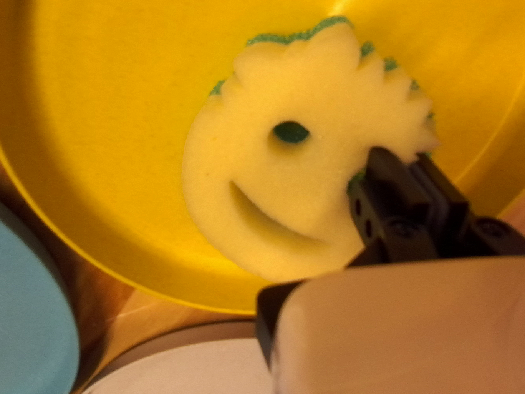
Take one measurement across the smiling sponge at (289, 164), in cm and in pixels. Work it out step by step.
Physical size ≈ 9.5 cm
Endpoints: (224, 255), (374, 49)
Size in pixels = √((374 - 224)² + (255 - 49)²) = 255 px
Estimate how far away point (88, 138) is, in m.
0.188
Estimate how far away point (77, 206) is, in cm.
19.8
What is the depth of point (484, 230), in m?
0.110
